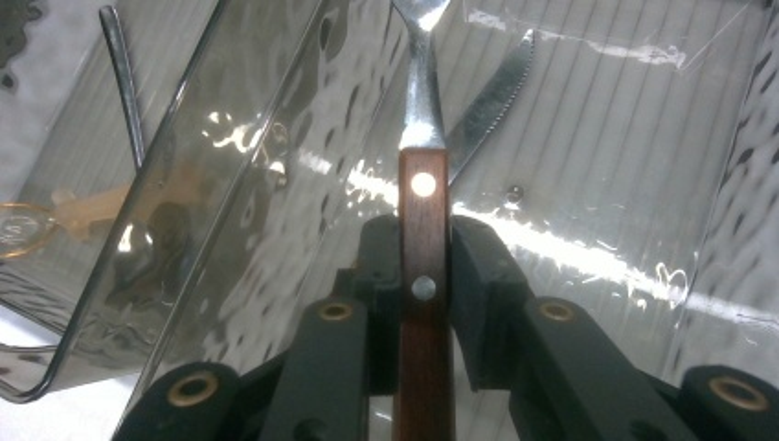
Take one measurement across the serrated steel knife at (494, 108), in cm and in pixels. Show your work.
True size ≈ 1.6 cm
Endpoints: (478, 96), (504, 116)
Size in pixels = sqrt((504 - 478)^2 + (116 - 96)^2) = 33 px
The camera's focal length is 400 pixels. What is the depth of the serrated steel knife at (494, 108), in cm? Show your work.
Distance = focal length * true size / size in pixels = 400 * 1.6 / 33 = 19.4 cm
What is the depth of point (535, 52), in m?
0.189
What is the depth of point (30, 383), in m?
0.119
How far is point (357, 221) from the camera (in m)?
0.188
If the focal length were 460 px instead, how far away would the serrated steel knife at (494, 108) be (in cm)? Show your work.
Distance = focal length * true size / size in pixels = 460 * 1.6 / 33 = 22.3 cm
